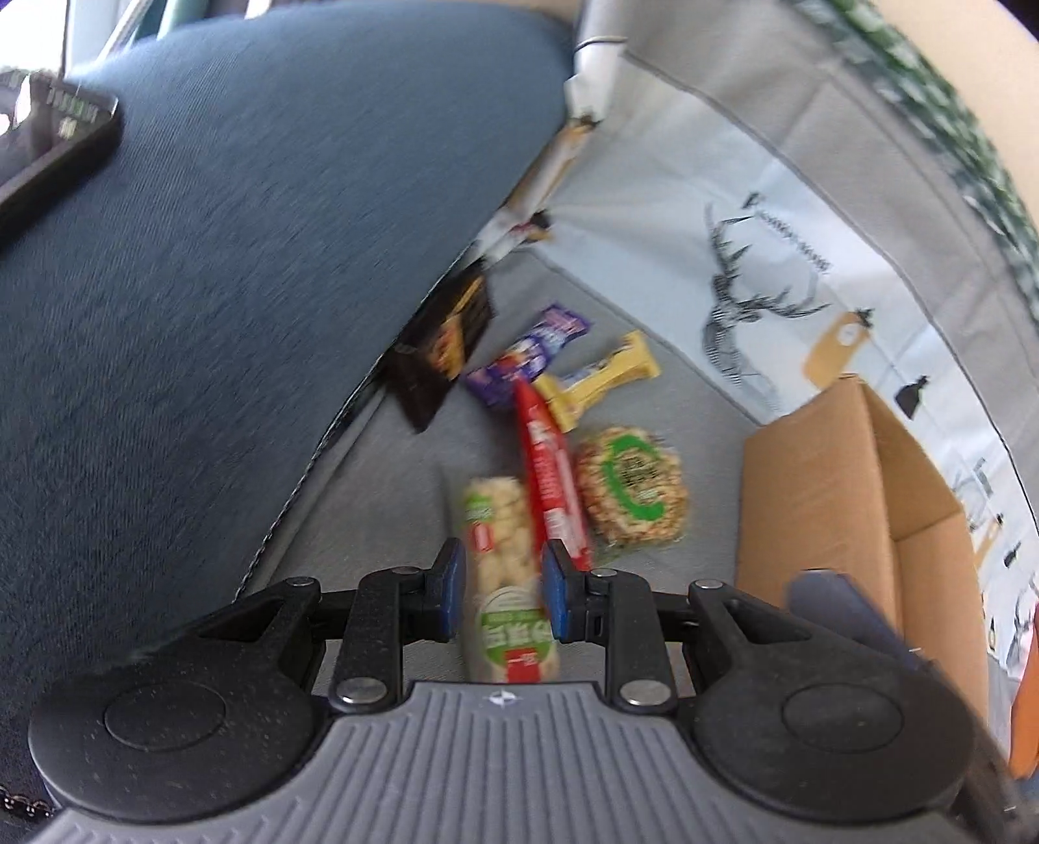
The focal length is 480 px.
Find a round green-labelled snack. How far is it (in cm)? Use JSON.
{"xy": [632, 484], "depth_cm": 28.6}
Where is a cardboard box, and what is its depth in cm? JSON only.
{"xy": [825, 507], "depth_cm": 27.5}
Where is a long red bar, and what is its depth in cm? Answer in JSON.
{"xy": [550, 478], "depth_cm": 24.8}
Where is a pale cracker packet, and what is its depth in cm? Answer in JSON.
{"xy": [504, 585], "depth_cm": 21.8}
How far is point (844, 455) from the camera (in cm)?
27.9
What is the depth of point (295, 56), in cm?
12.3
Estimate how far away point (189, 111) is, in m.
0.090
